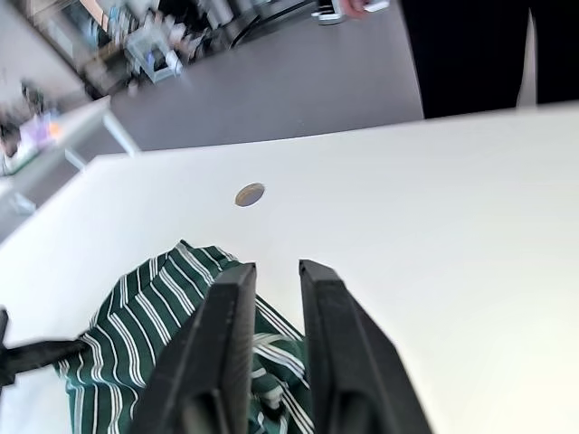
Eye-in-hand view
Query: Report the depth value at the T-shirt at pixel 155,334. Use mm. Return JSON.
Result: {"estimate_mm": 293}
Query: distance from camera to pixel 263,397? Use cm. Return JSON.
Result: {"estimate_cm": 19.8}
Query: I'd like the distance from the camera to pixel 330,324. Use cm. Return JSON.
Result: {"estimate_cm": 6.3}
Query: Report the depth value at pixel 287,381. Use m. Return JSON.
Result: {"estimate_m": 0.202}
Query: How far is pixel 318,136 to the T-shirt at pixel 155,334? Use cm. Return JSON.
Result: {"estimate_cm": 33.1}
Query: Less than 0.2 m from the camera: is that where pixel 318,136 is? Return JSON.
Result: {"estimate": false}
